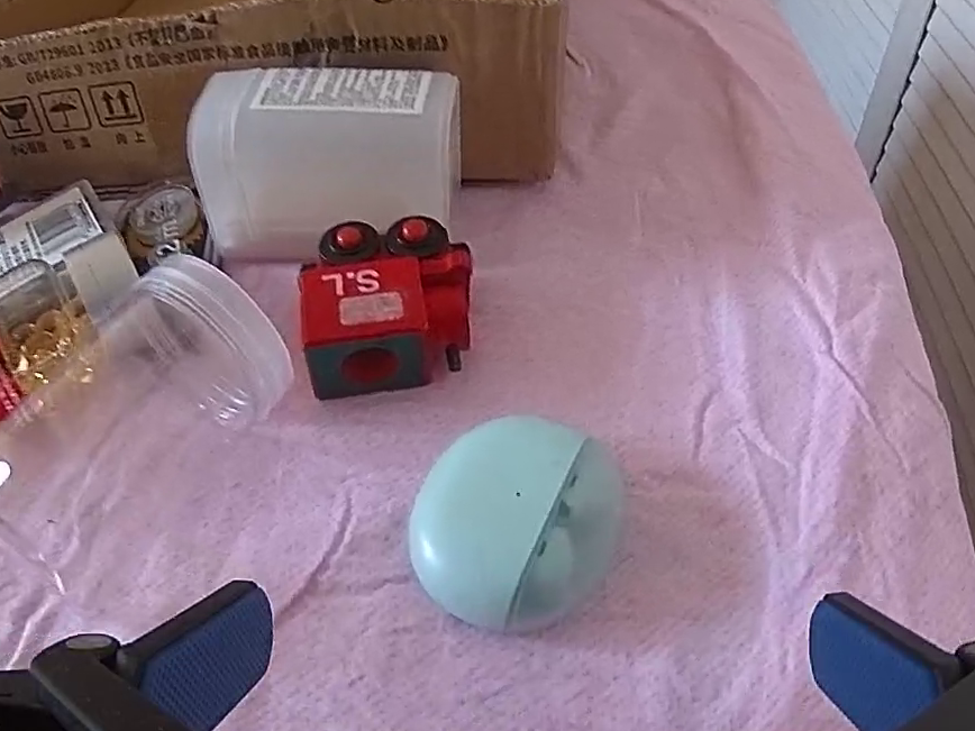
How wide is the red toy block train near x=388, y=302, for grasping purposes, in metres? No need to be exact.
0.05 metres
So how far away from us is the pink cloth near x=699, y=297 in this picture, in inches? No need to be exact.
11 inches
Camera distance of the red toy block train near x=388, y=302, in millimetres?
235 millimetres
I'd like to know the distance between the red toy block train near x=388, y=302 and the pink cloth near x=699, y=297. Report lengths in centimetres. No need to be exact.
11 centimetres
